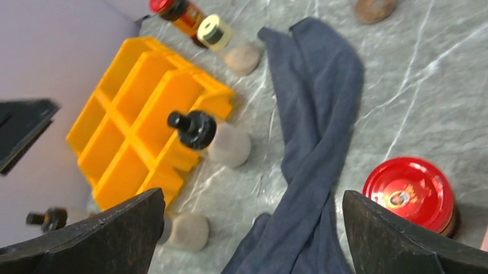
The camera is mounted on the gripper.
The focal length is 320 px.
Is the red-lidded dark jar at pixel 409,194 rightward of where the gripper currently is?
yes

Please report the distance between the lens and the red-lidded dark jar at pixel 409,194. (Unit: cm) Number only.
24.1

